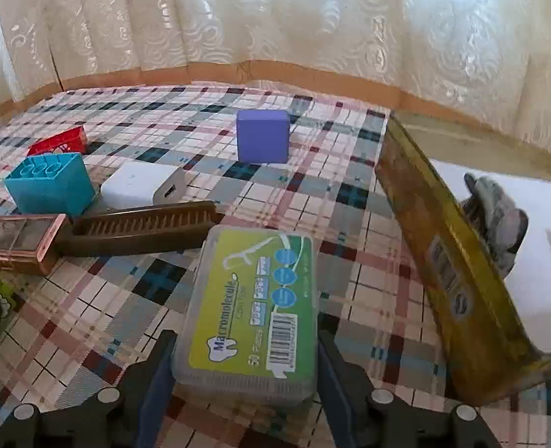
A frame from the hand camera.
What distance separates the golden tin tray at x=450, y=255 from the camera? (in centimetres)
13 centimetres from the camera.
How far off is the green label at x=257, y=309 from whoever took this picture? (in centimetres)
Somewhere near 11 centimetres.
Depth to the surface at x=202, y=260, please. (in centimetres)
Somewhere near 12 centimetres.
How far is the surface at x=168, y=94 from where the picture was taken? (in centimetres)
That's 36 centimetres.
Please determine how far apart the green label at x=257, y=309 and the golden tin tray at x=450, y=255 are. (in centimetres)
Approximately 10 centimetres.
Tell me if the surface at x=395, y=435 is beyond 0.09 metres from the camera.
No.
